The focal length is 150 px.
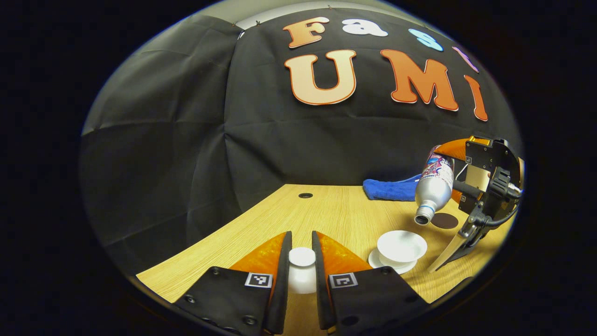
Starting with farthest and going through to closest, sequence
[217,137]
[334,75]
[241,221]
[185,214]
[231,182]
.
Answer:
1. [231,182]
2. [217,137]
3. [334,75]
4. [185,214]
5. [241,221]

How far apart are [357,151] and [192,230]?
2.423 feet

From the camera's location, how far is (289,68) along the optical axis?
1.698 ft

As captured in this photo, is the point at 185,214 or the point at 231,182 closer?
the point at 185,214

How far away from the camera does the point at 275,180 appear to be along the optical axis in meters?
0.694

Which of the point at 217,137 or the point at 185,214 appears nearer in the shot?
the point at 185,214

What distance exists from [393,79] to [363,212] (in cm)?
58.4

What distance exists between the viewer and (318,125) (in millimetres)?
569

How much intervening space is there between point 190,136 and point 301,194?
0.498m

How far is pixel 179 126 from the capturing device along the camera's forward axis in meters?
0.379

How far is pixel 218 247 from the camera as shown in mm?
224

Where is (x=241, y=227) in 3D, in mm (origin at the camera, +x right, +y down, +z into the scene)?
(-140, 157, 315)

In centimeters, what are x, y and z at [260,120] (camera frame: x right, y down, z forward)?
(-17.0, -24.7, 61.0)

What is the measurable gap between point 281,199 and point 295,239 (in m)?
0.255

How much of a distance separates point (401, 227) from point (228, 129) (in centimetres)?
77.3

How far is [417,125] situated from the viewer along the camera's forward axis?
0.432 m

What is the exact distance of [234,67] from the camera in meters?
0.537

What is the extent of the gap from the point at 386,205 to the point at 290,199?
1.096 feet

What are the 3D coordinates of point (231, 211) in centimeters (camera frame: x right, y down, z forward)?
(-33.2, 22.8, 65.1)

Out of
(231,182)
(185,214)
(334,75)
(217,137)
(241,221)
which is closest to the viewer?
(241,221)

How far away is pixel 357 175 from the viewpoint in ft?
1.948

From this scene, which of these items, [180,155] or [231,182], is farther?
[231,182]

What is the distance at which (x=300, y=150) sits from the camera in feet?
2.040
